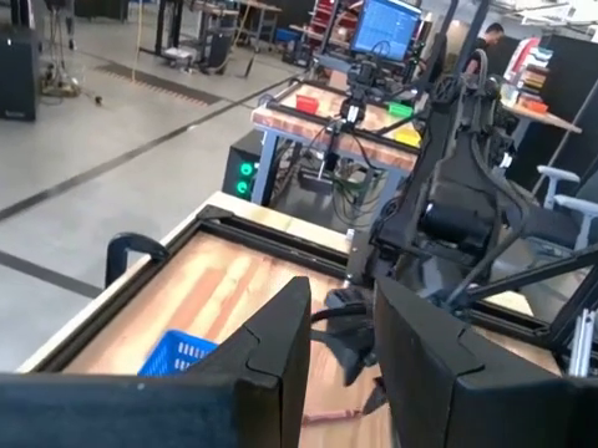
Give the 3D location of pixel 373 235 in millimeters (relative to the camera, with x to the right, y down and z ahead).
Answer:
(139, 22, 753)

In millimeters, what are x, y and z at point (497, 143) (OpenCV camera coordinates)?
(221, -89, 442)

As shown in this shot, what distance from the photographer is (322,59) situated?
10.472 ft

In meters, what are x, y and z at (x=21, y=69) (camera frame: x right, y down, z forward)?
(-2.040, -1.143, 3.002)

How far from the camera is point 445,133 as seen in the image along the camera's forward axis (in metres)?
0.578

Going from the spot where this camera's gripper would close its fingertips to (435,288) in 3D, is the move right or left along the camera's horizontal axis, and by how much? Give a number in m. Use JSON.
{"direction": "right", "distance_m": 0.101}

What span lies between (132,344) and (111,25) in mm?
7110

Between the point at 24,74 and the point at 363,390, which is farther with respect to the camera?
the point at 24,74

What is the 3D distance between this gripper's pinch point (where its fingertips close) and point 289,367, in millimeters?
47

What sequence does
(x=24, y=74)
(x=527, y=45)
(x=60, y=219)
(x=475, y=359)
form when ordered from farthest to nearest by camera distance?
(x=527, y=45)
(x=24, y=74)
(x=60, y=219)
(x=475, y=359)

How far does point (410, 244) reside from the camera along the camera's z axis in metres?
0.382

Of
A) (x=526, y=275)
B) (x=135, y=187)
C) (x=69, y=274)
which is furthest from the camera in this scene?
(x=135, y=187)

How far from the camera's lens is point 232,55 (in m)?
6.230

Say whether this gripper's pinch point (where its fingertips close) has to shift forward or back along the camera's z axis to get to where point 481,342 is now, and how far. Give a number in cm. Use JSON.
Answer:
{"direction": "back", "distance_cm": 4.1}

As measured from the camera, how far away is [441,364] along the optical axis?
2.52 inches

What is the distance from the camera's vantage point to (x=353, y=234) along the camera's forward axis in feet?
3.013

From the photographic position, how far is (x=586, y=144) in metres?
3.617

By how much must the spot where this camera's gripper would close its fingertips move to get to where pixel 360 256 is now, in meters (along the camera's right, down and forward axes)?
(0.115, 0.048, 0.724)

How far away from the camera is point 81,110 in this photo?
3.642 meters

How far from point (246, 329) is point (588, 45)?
16.766 ft

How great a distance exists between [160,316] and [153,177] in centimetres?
248.5

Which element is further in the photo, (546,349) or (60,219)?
(60,219)

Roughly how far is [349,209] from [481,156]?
2.549 m

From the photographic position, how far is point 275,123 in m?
1.789

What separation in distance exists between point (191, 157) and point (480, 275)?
10.656ft

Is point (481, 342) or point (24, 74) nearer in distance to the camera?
point (481, 342)

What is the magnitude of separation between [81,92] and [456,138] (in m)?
4.461
